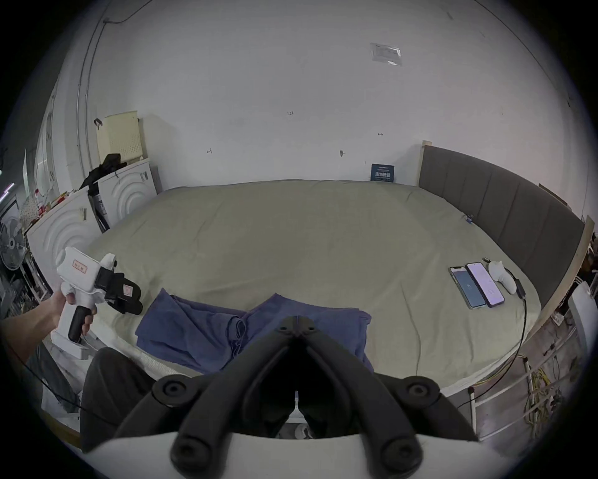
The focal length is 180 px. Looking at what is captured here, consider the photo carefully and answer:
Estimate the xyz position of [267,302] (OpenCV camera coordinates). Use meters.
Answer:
(-0.060, 0.118, 0.320)

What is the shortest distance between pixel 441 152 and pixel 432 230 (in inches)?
24.64

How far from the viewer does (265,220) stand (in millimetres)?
635

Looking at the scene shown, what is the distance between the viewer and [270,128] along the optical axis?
1037mm

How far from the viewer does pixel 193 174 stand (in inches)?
48.92

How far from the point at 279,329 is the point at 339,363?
40 millimetres

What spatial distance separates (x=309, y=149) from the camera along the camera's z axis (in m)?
1.101

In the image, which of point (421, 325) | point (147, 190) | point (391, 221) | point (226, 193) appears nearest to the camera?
point (421, 325)

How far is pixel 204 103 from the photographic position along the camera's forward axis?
3.030 feet

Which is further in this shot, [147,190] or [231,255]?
[147,190]

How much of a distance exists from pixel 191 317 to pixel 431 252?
2.062 ft

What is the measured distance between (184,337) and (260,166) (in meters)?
1.186

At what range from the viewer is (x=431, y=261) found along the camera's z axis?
406 mm

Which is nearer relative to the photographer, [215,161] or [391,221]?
[391,221]

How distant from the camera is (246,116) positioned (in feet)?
3.251

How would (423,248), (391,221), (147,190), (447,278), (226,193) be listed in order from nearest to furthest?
(447,278)
(423,248)
(391,221)
(226,193)
(147,190)

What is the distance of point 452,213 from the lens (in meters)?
0.596

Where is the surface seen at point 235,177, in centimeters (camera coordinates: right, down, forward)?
(-48.0, -47.4, 124.1)

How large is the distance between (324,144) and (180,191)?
1.086 m

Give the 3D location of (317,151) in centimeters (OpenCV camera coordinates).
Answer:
(12.7, -59.8, 110.4)

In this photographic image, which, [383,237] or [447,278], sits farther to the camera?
[383,237]

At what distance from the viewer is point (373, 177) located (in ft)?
3.794

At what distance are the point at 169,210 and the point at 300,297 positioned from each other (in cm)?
88.5
